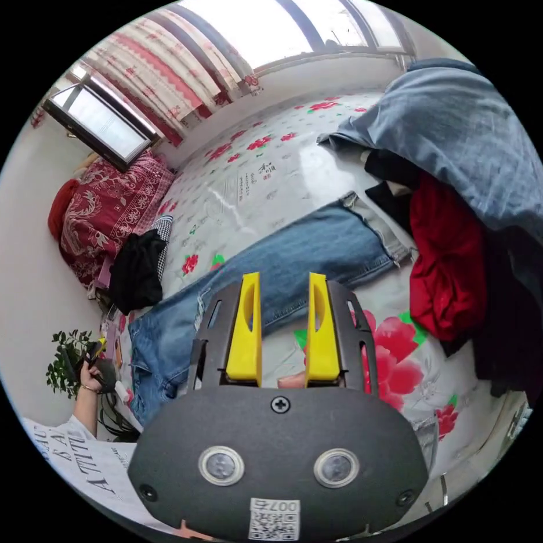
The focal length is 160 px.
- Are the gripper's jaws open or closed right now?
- The gripper is open, with a clear gap between its two yellow-lined jaws.
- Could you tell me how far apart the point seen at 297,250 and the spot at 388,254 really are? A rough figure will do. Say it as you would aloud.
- Seven inches.
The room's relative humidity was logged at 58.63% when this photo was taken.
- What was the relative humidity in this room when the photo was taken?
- The relative humidity was 58.63%.
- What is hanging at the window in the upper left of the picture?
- It is a curtain with a red and cream floral pattern.
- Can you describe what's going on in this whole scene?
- A black gripper with yellow inner pads is held over a pale surface covered in a red floral print, with blue denim laid out across it. More clothes are piled on the right, including red and dark pieces, while a patterned maroon cloth and a black item sit on the left. Bright windows with a floral curtain are at the back, and a hand and a leafy plant are visible at the lower left.
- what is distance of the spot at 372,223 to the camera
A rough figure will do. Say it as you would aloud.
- Eleven inches.
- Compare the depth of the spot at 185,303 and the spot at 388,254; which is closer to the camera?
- The spot at 388,254.
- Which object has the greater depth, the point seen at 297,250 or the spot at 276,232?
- The spot at 276,232.
